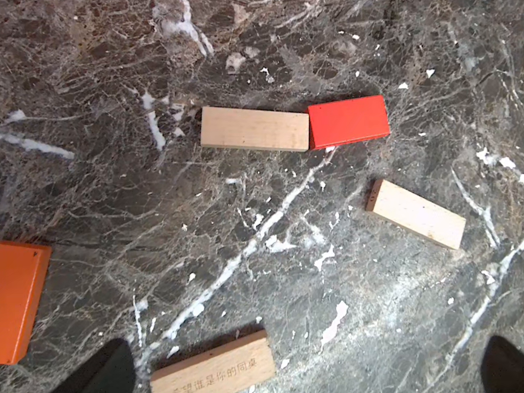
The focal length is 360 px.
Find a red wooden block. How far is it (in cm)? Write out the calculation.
Position in the image: (349, 122)
Opposite edges: (310, 128), (387, 116)
Apparent span = √((387 - 310)² + (128 - 116)²) = 78 px
Actual span ≈ 6.1 cm
Distance from the camera = focal length · actual span / apparent span = 360 · 6.1 / 78 = 28.2 cm
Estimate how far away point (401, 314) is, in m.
0.272
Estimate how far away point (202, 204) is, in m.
0.250
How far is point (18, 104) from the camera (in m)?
0.232
